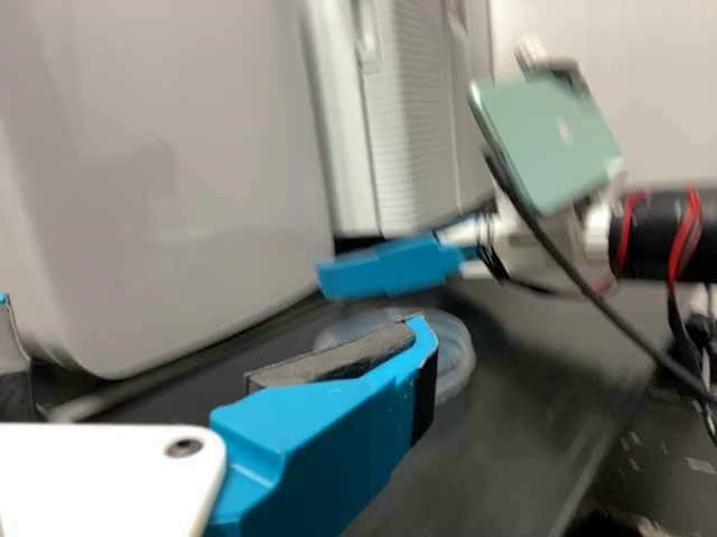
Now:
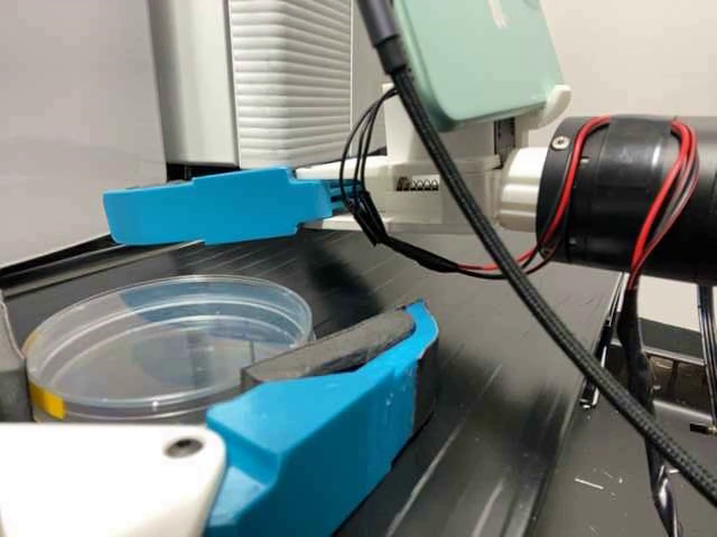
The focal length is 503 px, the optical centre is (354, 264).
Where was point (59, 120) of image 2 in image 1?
[275, 222]
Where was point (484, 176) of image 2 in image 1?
[570, 234]
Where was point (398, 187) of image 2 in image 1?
[512, 243]
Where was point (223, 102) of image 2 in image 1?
[369, 192]
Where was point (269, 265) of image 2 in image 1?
[418, 306]
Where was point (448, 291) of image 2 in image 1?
[556, 313]
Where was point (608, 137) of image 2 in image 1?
[647, 204]
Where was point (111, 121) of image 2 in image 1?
[302, 217]
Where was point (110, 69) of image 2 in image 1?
[300, 184]
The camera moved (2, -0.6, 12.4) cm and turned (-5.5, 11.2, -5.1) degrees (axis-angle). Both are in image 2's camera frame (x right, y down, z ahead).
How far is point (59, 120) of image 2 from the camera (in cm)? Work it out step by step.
Same point in image 1: (275, 222)
Lens distortion: small
Corrected for the turn = (275, 222) rotated by (5.5, -11.2, 5.1) degrees = (175, 157)
Parallax in x = 175 - 59 = 116 px
Pixels from centre = 175 - 354 = -179 px
Depth = (focal length * move right - pixels from centre * move ahead) / parallax = (503 * 2 - (-179) * 12.4) / 116 = (1006 - (-2219.6)) / 116 = 3225.6 / 116 = 27.8 cm
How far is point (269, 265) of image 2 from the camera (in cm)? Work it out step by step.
Same point in image 1: (418, 306)
Lens distortion: small
Corrected for the turn = (418, 306) rotated by (5.5, -11.2, 5.1) degrees = (317, 259)
Parallax in x = 317 - 269 = 48 px
Pixels from centre = 317 - 354 = -37 px
Depth = (focal length * move right - pixels from centre * move ahead) / parallax = (503 * 2 - (-37) * 12.4) / 48 = (1006 - (-458.8)) / 48 = 1464.8 / 48 = 30.5 cm
